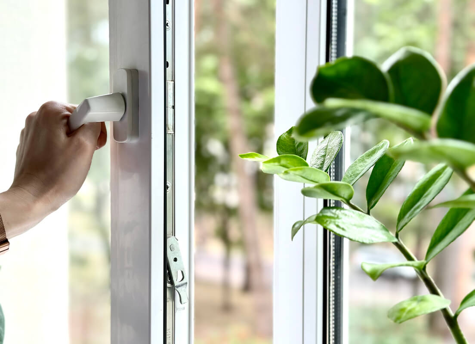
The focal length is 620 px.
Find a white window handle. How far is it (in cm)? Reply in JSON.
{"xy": [113, 108], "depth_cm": 62.3}
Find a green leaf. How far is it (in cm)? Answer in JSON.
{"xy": [384, 112], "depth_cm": 35.5}
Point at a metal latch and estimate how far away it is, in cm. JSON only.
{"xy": [177, 268], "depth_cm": 66.3}
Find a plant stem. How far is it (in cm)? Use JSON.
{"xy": [430, 283], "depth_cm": 45.1}
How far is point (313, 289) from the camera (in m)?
0.76
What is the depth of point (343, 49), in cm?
76.2
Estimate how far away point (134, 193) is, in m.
0.64
